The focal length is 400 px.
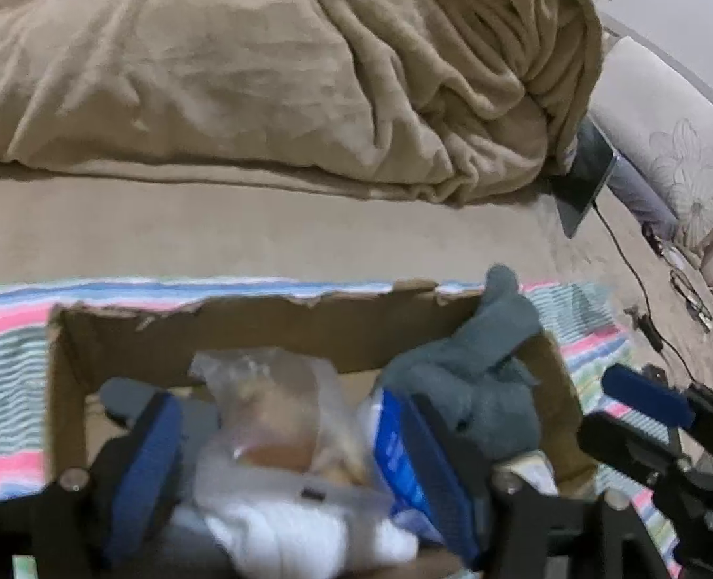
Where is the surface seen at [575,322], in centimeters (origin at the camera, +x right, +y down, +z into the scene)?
(24.4, 3.4, 39.7)

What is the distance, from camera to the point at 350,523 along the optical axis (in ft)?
0.444

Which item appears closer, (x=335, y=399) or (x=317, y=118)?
(x=335, y=399)

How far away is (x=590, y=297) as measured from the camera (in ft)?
1.288

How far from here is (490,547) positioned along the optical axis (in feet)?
0.213

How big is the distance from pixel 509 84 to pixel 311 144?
0.246 meters

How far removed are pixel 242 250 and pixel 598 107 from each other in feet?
4.595

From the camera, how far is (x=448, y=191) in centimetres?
46.4

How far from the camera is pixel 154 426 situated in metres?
0.088

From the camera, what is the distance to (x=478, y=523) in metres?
0.070

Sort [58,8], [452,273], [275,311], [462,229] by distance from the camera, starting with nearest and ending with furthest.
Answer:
[275,311], [58,8], [452,273], [462,229]

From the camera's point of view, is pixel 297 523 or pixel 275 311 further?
pixel 275 311

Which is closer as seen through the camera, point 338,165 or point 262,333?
point 262,333

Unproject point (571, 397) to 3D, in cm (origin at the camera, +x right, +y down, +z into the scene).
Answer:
(12.9, 6.1, 20.7)

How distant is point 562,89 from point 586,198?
0.202m

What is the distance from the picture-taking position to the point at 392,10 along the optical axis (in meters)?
0.323

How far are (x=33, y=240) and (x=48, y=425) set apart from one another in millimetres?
206

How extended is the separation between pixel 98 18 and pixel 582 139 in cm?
75.8

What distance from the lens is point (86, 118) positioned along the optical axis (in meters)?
0.244

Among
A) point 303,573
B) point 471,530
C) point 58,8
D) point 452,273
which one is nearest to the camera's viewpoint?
point 471,530

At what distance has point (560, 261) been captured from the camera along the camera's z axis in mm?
529

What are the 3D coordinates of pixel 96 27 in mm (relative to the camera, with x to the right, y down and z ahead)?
(-190, -211, 215)

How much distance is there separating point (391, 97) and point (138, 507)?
37.3 cm
